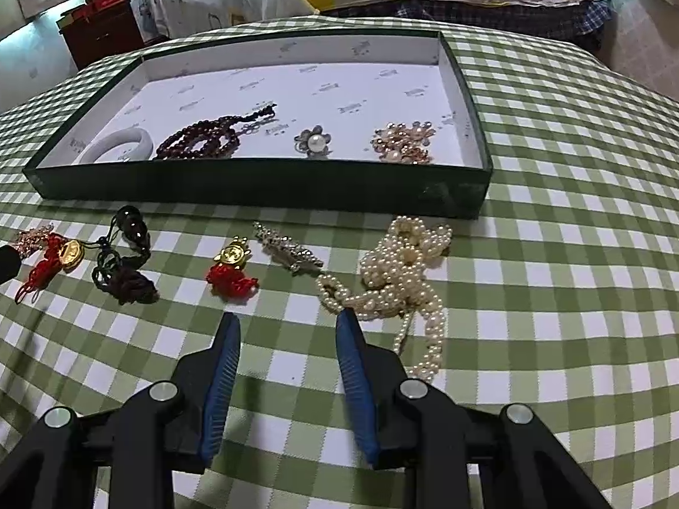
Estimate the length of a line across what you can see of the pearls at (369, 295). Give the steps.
Real size ≈ 5.4 cm
Opposite edges: (319, 293), (441, 299)
Apparent size = √((441 − 319)² + (299 − 293)²) = 122 px
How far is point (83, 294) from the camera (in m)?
0.18
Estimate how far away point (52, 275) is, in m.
0.20
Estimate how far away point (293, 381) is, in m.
0.14
